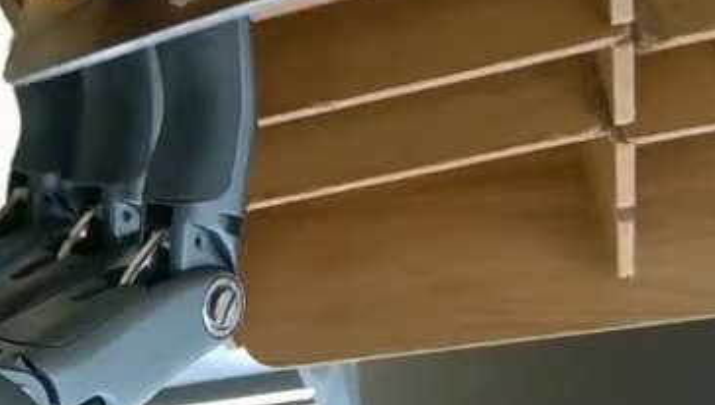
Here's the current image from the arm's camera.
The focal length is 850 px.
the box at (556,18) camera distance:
16.7 cm.
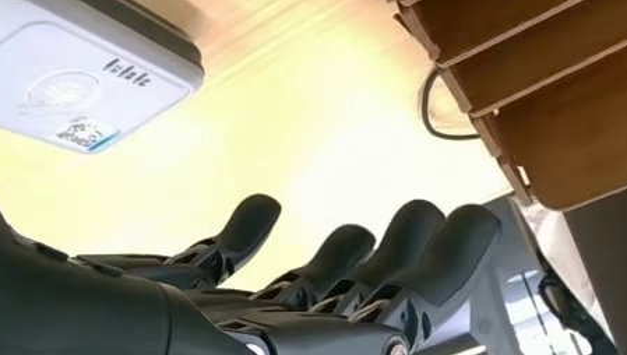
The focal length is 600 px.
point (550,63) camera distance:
18.7 cm.
